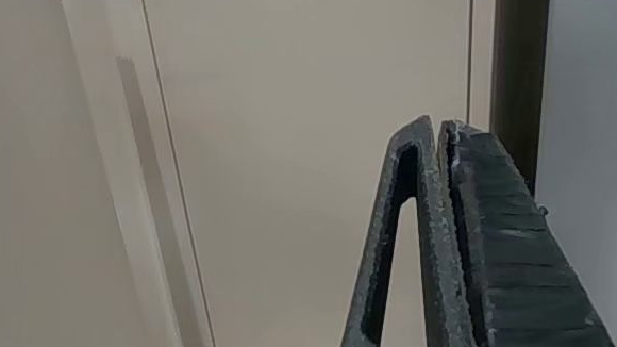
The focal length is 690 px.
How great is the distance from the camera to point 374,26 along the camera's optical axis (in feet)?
1.889

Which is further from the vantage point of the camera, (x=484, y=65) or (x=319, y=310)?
(x=319, y=310)

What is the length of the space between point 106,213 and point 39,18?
8.02 inches

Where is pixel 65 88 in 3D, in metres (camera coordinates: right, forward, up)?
(-0.211, 0.632, 0.074)

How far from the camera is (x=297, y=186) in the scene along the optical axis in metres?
0.692

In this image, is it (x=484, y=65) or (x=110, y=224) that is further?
(x=110, y=224)

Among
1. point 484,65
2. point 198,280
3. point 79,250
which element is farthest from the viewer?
point 198,280

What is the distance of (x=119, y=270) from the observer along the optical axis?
0.739m

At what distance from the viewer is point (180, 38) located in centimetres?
66.3

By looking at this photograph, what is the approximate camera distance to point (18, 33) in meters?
0.578

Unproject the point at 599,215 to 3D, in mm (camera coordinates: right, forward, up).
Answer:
(213, 483, -31)

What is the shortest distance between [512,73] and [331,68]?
0.519ft

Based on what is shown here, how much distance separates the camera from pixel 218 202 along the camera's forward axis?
0.747 m

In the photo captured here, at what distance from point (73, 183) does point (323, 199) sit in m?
0.231

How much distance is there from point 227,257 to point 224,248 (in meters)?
0.012

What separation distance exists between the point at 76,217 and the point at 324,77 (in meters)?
0.267

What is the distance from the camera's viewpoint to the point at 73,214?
2.180 feet

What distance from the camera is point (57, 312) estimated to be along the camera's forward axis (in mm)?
674

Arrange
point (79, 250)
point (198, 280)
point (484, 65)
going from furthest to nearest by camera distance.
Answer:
1. point (198, 280)
2. point (79, 250)
3. point (484, 65)

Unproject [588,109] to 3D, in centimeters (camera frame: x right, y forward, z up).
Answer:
(19.1, 45.1, 4.4)

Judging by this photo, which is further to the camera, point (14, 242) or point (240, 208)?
point (240, 208)

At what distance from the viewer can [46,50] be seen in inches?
23.84

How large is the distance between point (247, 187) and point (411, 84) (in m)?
0.221
